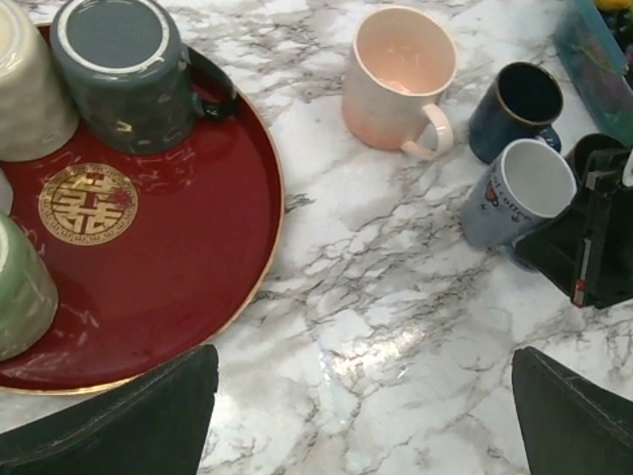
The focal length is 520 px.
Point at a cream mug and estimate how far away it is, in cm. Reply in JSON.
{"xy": [13, 107], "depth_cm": 35.6}
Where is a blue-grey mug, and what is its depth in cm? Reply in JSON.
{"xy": [123, 58], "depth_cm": 35.5}
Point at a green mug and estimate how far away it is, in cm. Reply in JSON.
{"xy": [4, 284], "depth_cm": 29.9}
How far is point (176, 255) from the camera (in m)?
0.412
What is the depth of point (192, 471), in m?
0.131
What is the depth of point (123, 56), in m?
0.355
